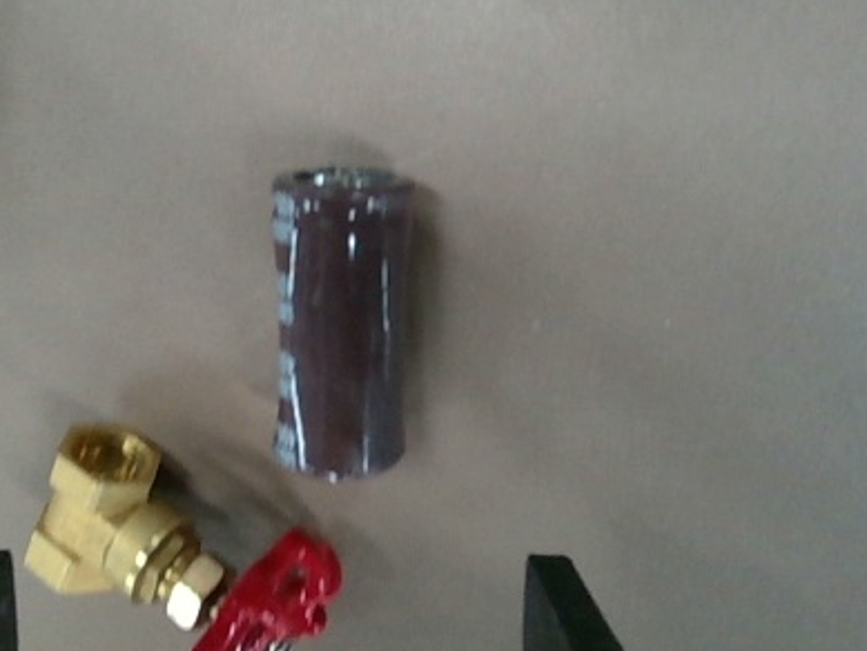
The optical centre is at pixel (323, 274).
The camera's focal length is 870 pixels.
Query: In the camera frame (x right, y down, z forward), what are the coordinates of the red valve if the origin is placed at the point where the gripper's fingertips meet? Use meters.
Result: (0.000, 0.007, 0.016)
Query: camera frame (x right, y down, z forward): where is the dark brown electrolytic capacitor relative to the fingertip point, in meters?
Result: (0.013, -0.073, 0.003)
